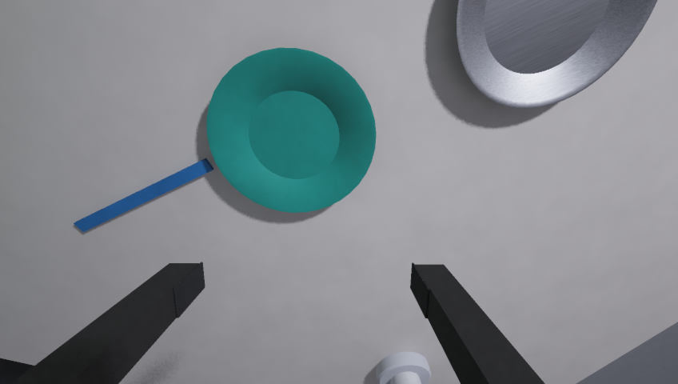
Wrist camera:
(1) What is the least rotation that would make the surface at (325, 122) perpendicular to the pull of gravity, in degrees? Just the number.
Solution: 0
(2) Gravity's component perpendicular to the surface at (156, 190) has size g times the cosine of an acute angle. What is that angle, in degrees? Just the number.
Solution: 0
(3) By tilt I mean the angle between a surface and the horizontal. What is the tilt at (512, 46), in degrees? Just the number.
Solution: 0
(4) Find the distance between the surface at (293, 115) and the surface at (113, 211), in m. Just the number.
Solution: 0.22
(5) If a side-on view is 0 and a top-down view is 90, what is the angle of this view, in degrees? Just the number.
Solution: 62
